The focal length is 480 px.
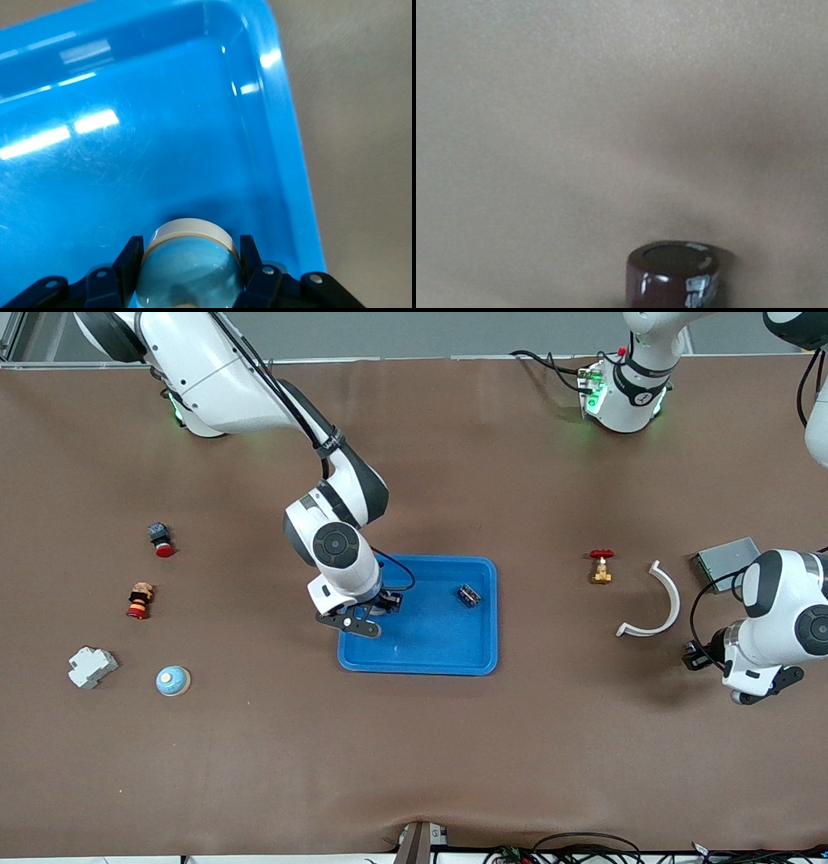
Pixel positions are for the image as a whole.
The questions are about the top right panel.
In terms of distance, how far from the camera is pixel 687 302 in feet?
0.450

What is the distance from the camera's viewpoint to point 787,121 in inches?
5.77

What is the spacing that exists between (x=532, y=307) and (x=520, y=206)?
4.0cm

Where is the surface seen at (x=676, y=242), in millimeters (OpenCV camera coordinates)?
(19, 30, 162)

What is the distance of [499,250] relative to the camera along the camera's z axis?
0.601ft

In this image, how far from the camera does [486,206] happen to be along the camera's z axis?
181 mm

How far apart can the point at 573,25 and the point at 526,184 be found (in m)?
0.057

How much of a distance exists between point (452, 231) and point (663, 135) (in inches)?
3.47

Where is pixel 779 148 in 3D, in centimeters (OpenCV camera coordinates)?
(5.1, -0.2, 14.9)

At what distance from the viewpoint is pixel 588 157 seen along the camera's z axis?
6.58 inches

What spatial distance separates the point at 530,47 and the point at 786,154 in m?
0.091

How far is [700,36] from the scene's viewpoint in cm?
15.0

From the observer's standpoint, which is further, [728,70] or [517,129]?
[517,129]

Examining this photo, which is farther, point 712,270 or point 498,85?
point 498,85

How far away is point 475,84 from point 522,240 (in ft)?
0.187

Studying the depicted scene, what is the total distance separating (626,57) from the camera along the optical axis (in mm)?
157

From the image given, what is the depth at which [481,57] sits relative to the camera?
17.1cm

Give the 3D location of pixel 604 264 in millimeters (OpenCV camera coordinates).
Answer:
(-6, 40, 173)

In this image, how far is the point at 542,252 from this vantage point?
0.179 meters
